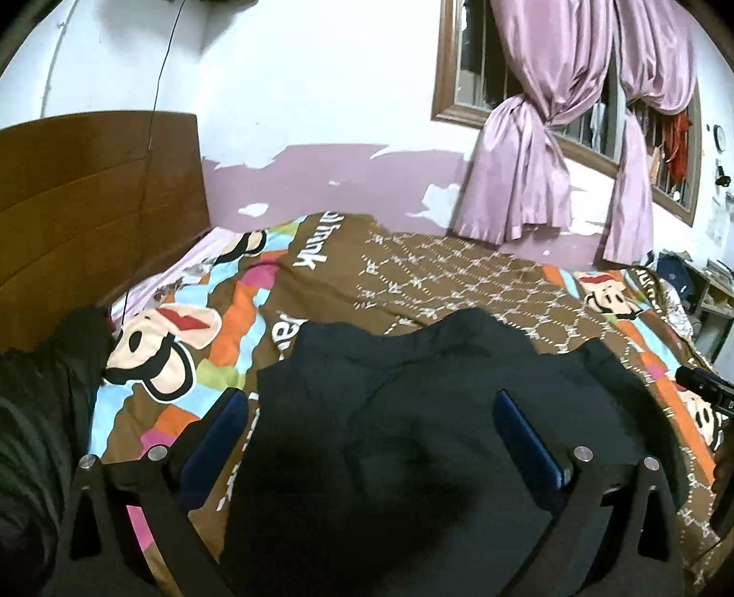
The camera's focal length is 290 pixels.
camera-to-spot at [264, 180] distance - 97 cm
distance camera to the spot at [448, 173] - 95 cm
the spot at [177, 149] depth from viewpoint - 70 cm
